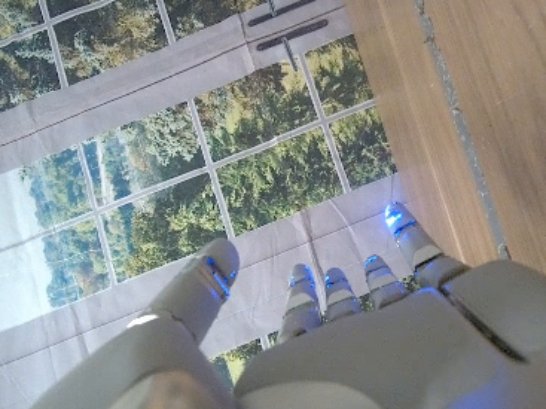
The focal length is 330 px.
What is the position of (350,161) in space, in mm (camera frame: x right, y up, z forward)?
(125, 62, 523)

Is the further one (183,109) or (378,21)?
(183,109)

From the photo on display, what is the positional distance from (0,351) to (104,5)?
1.777ft

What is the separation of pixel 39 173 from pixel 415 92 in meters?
0.599

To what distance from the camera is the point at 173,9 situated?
0.629m

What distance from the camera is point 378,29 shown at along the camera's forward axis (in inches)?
15.90

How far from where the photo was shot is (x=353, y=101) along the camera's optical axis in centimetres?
53.6

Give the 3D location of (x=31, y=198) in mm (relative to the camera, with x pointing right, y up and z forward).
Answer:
(-378, 5, 619)

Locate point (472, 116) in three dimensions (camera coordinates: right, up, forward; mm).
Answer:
(145, 59, 225)

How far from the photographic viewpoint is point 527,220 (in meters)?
0.188

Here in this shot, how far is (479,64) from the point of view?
0.658 ft

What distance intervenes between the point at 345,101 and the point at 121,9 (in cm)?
41.5

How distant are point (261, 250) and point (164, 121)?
0.838ft

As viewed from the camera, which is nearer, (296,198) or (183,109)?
(296,198)

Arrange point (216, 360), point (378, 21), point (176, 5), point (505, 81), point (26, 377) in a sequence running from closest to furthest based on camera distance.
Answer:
point (505, 81), point (378, 21), point (216, 360), point (26, 377), point (176, 5)

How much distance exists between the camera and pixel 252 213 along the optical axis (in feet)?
1.772

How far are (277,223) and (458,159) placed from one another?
30.8 centimetres

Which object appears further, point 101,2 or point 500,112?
point 101,2

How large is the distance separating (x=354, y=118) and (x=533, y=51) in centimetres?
38.6

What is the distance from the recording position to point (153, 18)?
0.635 meters

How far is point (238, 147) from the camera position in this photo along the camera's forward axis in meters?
0.565

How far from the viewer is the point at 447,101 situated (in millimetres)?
262

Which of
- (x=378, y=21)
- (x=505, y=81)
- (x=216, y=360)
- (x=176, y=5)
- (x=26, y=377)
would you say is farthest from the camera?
(x=176, y=5)
